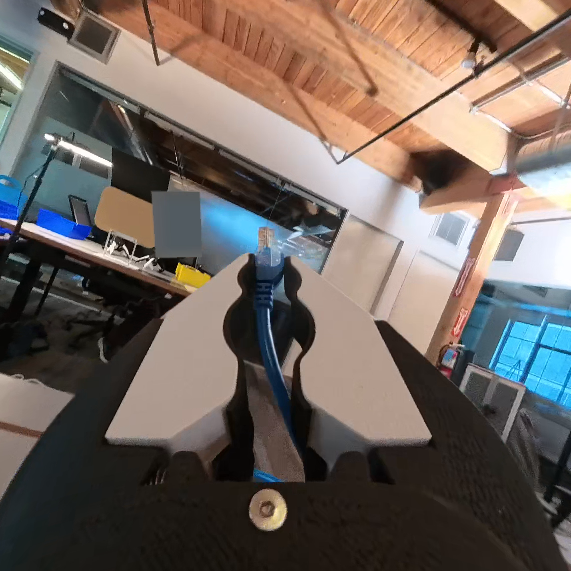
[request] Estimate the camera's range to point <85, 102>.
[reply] 356.9 cm
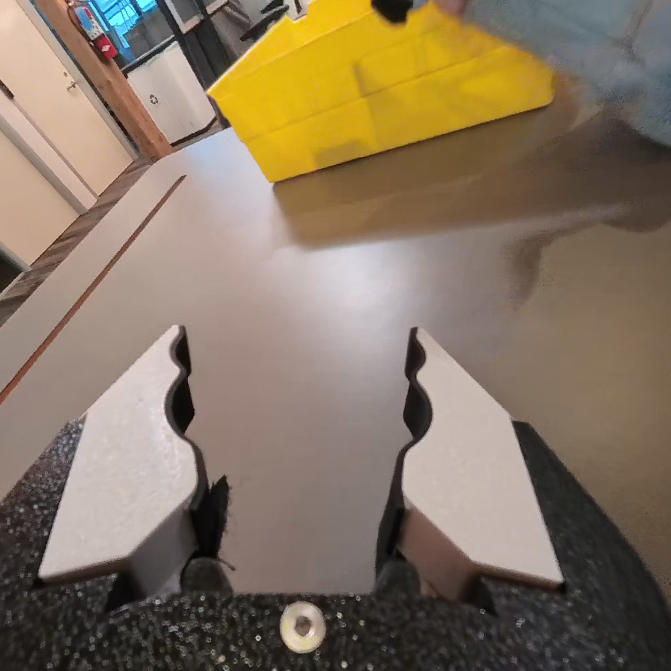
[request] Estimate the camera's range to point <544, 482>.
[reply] 7.5 cm
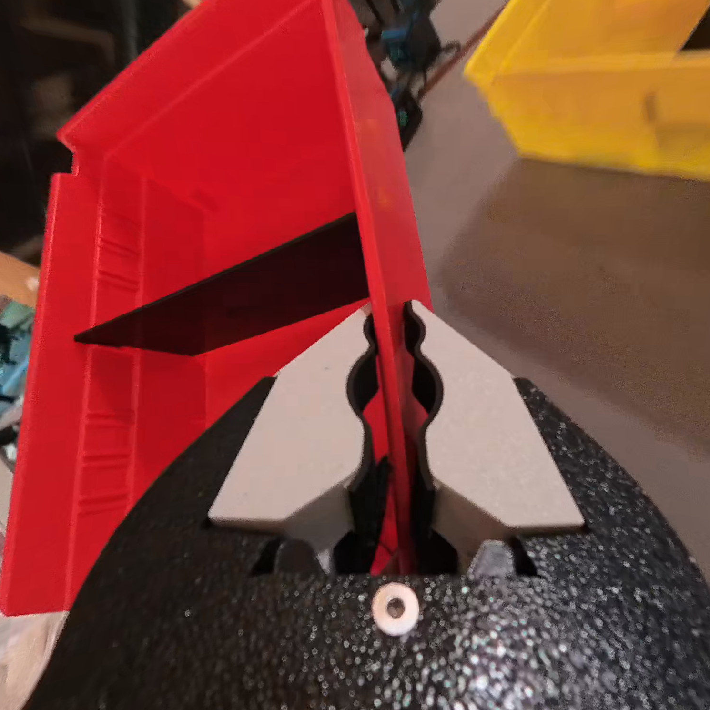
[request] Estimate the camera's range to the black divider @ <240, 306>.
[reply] 22.2 cm
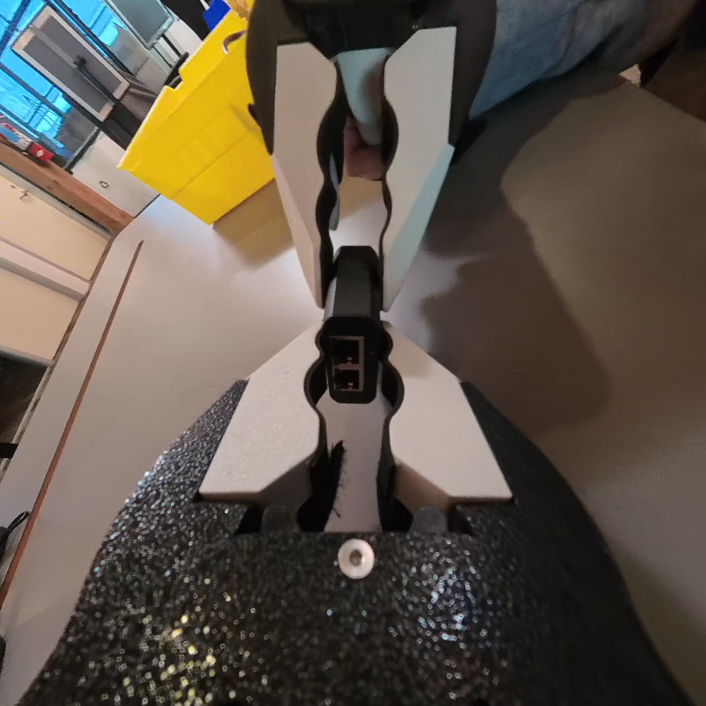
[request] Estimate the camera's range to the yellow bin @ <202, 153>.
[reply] 30.9 cm
